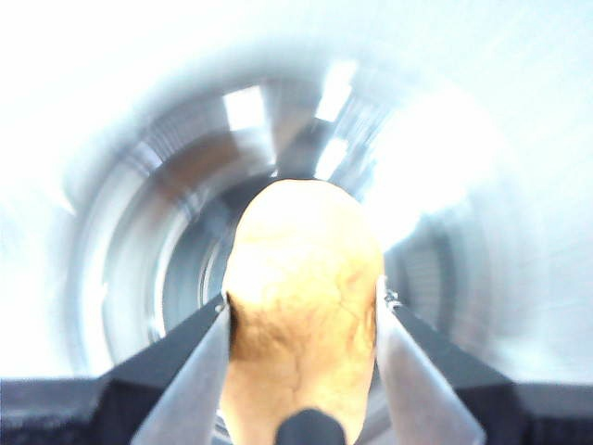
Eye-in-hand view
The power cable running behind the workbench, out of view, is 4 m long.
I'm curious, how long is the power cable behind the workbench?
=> The power cable is 4 m long.
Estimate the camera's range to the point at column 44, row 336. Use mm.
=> Approx. 347 millimeters
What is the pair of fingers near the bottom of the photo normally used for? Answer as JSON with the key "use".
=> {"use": "grasping and holding objects"}
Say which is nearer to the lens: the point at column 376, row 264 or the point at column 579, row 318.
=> The point at column 376, row 264
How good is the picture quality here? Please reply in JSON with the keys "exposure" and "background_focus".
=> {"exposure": "overexposed, with washed-out bright areas", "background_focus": "blurred"}
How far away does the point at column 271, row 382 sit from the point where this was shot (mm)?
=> Approx. 118 millimeters
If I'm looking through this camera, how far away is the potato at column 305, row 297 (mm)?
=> Approx. 117 millimeters
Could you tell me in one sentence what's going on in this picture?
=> A gripper holds a tan, potato-like object in front of a shiny, round, silvery surface that is blurred and very brightly lit.
